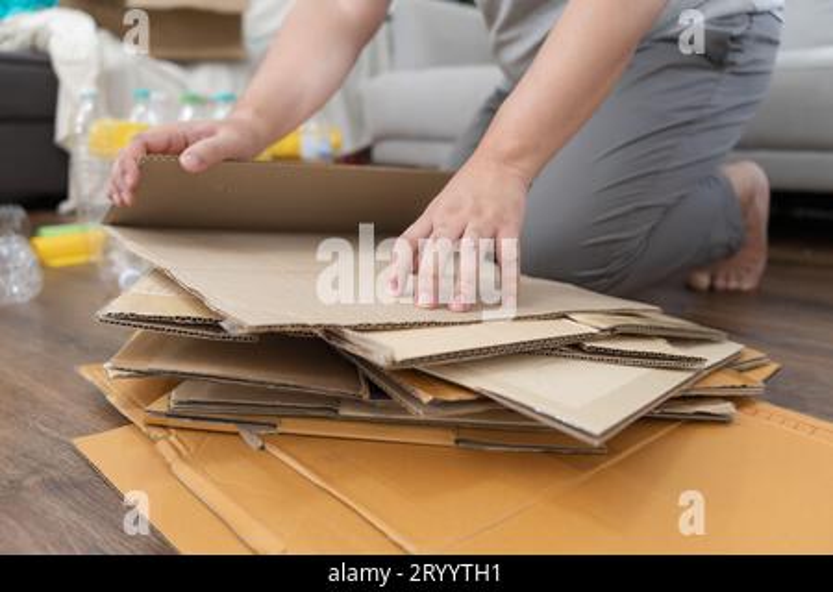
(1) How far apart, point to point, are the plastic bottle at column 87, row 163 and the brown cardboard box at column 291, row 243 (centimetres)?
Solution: ~85.2 centimetres
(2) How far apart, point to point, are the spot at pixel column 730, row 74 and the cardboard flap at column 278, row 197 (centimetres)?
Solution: ~50.6 centimetres
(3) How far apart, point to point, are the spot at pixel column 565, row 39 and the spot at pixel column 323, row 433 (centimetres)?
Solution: ~40.6 centimetres
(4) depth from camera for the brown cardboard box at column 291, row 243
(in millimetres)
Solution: ~1140 millimetres
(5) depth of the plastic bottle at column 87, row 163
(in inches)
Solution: ~73.6 inches
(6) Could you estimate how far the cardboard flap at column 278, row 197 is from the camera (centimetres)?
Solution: ~115.3 centimetres
